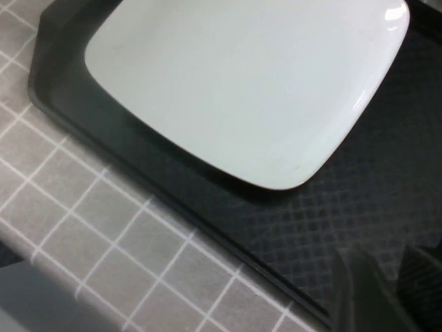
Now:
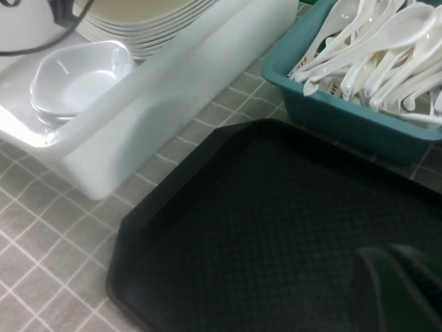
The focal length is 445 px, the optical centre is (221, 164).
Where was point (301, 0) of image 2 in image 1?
out of view
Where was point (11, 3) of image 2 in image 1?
out of view
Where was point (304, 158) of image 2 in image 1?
out of view
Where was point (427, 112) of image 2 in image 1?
out of view
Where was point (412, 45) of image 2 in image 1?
out of view
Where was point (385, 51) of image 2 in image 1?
out of view
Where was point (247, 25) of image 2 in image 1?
out of view
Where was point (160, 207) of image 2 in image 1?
[89, 1]
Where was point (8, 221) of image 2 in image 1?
out of view
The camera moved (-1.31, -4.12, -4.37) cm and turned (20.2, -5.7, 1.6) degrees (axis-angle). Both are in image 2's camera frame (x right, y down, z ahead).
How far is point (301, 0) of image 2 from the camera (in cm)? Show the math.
Match in image 1: out of view, so can't triangulate
Depth by eye ≈ 75.3 cm
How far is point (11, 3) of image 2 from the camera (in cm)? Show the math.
Match in image 1: out of view, so can't triangulate
Depth by eye ≈ 70.4 cm
